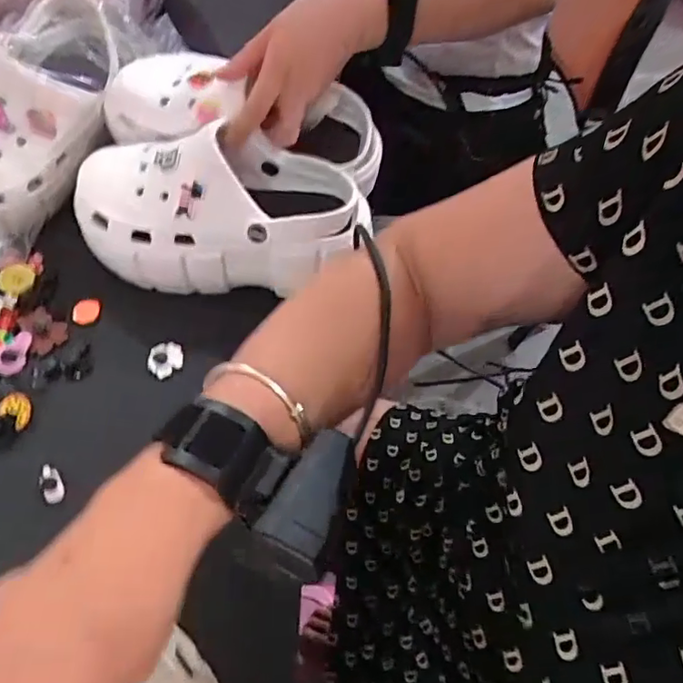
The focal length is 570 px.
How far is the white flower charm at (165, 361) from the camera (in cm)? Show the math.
Edge pixels: (164, 342), (164, 380)
Real size ≈ 3.2 cm
Size in pixels = 380 - 342 = 38 px
Distance = focal length × real size / size in pixels = 570 × 3.2 / 38 = 48.0 cm
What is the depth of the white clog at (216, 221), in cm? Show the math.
Edge pixels: (72, 204), (369, 209)
Real size ≈ 25.2 cm
Size in pixels = √((369 - 72)² + (209 - 204)²) = 297 px
Distance = focal length × real size / size in pixels = 570 × 25.2 / 297 = 48.4 cm
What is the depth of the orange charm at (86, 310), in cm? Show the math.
Edge pixels: (71, 312), (101, 312)
Real size ≈ 2.6 cm
Size in pixels = 101 - 71 = 30 px
Distance = focal length × real size / size in pixels = 570 × 2.6 / 30 = 49.4 cm
